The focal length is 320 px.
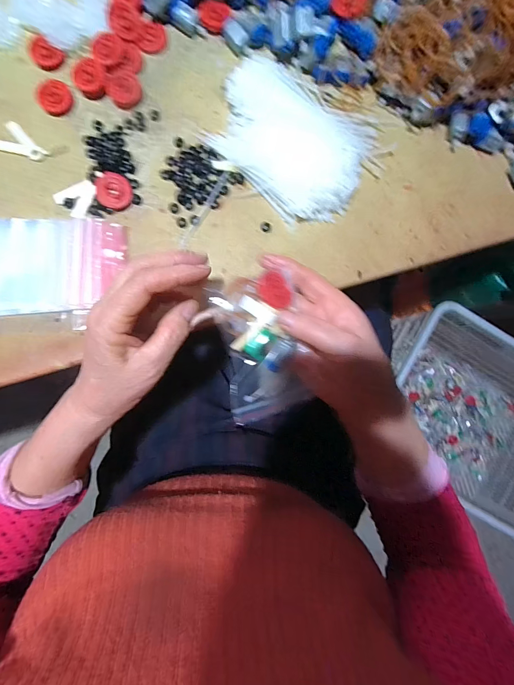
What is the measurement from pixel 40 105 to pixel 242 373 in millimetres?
331

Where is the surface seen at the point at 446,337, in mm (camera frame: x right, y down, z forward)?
(553, -14, 928)

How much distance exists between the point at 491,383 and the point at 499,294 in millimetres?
477

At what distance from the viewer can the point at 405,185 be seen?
13.26 inches

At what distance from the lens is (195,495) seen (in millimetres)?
293

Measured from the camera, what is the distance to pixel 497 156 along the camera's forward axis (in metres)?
0.345

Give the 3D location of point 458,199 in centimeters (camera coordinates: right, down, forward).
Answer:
(21.5, -15.2, 33.9)

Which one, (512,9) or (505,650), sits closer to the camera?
(505,650)

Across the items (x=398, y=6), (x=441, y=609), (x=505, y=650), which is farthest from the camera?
(x=398, y=6)

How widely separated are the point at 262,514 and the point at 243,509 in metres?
0.017

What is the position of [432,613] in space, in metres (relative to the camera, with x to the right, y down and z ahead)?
(0.134, 0.207, 0.243)

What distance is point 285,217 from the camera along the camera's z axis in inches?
12.87

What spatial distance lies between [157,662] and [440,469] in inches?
10.19

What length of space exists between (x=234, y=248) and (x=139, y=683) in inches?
12.39

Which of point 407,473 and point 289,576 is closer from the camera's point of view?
point 289,576

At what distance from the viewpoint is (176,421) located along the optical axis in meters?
0.417

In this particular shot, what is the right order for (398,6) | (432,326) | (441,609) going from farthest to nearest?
1. (432,326)
2. (398,6)
3. (441,609)

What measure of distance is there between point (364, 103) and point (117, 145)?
260mm

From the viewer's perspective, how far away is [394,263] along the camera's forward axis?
32.9 centimetres

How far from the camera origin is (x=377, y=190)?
0.333 meters

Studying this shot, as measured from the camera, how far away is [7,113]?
0.312m

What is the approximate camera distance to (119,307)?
0.709ft

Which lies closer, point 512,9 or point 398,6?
point 512,9
